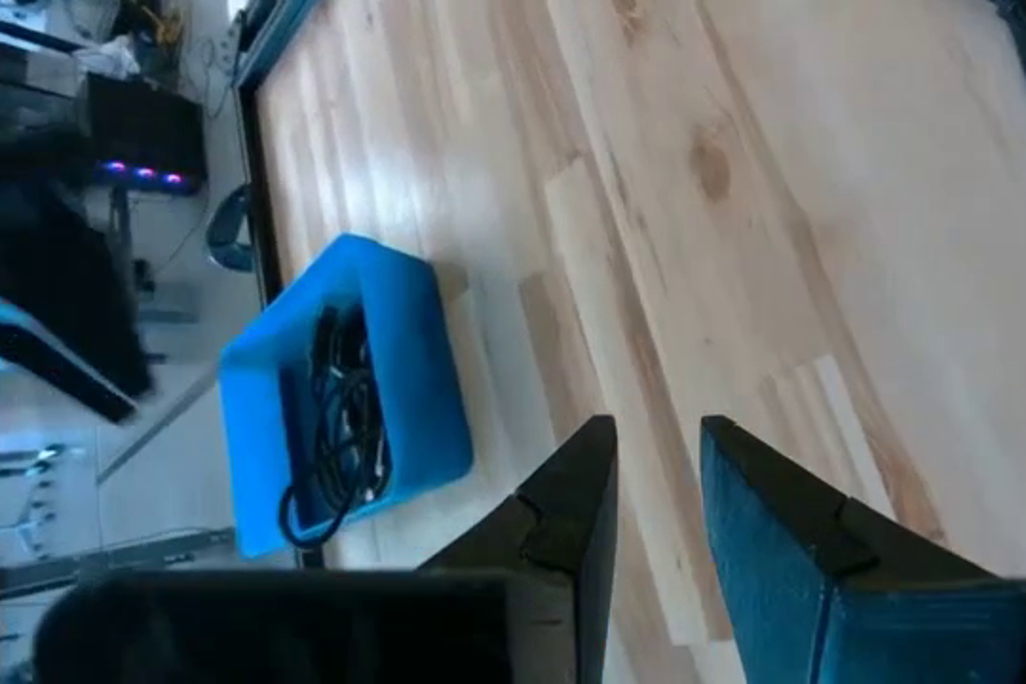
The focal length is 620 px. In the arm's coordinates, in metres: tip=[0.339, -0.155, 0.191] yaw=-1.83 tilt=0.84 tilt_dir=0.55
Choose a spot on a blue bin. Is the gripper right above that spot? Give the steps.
Blue bin: pixel (428, 398)
Spot straight below the gripper: (907, 459)
Offset right in the image ~ -0.287 m
Offset up in the image ~ 0.044 m
Image right, in the arm's axes = (cos(yaw), sin(yaw)) = (cos(-1.83), sin(-1.83)) = (-0.256, -0.967)
Image up, in the arm's axes = (-sin(yaw), cos(yaw)) = (0.967, -0.256)
Move = offset right * image right + offset up * image up = -0.287 * (-0.256, -0.967) + 0.044 * (0.967, -0.256) = (0.116, 0.266) m
Goal = tip + move = (0.339, -0.155) + (0.116, 0.266) = (0.455, 0.111) m
Length of the move = sqrt(0.116**2 + 0.266**2) = 0.290 m
Lined up (within 0.02 m)? 0.290 >= 0.02, so no
